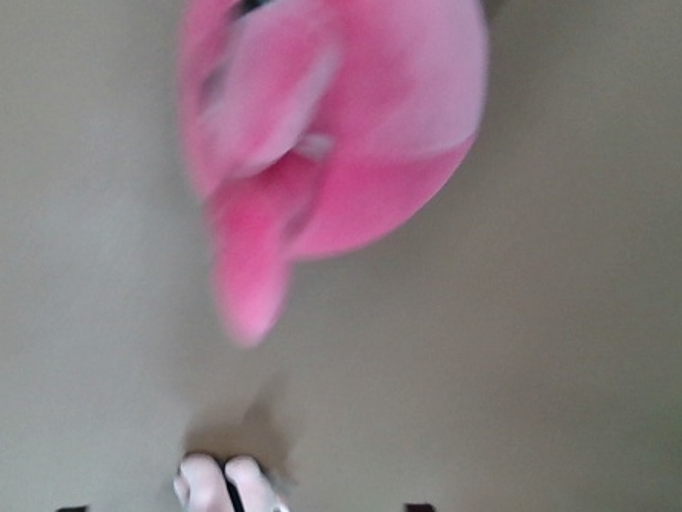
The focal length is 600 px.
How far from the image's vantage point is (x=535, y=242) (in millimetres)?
476

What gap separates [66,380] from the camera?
0.554 m

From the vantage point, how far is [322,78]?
226mm

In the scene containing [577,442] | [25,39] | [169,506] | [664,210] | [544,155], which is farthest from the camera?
[169,506]

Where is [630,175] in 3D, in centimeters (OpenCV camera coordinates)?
(20.1, -5.5, 43.9)

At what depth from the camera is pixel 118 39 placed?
1.136 ft

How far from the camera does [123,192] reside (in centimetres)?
41.6

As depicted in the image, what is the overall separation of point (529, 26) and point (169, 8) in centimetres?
20.7

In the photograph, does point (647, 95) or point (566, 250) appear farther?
point (566, 250)

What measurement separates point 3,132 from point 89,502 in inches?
21.34

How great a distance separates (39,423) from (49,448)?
5.2cm

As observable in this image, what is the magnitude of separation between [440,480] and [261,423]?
25.2 cm

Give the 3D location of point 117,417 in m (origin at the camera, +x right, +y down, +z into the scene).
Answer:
(-0.238, 0.172, 0.601)

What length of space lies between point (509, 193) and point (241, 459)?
1.385 feet

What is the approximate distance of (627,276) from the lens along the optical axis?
50.7 centimetres

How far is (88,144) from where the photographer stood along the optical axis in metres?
0.389

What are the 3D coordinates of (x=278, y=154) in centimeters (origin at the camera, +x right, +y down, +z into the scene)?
(-2.6, -4.0, 24.0)

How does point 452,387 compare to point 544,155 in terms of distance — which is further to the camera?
point 452,387

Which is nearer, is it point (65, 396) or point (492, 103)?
point (492, 103)

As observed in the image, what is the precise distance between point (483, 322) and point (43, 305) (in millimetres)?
384

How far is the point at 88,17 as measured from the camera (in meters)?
0.337

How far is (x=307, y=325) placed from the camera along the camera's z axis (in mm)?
522

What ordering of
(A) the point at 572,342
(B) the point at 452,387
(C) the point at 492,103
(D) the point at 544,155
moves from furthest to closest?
1. (B) the point at 452,387
2. (A) the point at 572,342
3. (D) the point at 544,155
4. (C) the point at 492,103
